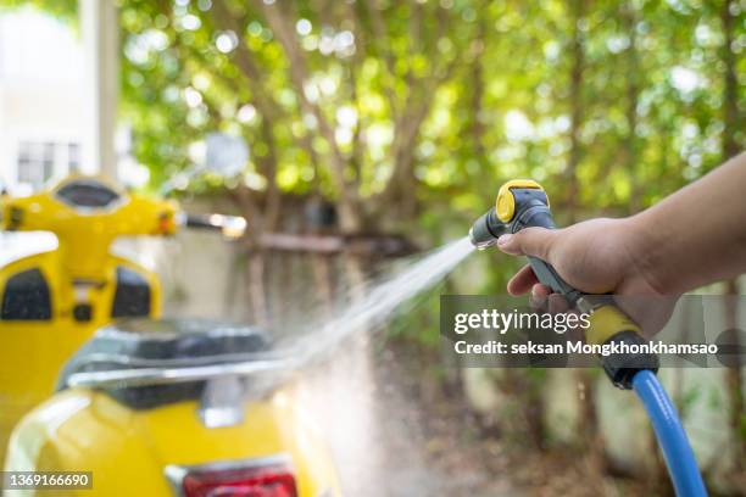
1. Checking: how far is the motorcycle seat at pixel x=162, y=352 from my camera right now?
1.41 metres
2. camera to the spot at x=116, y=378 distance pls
1.43 metres
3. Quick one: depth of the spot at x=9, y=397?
1.69 metres
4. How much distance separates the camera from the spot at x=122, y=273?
1.99 metres
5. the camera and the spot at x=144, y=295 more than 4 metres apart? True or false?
false
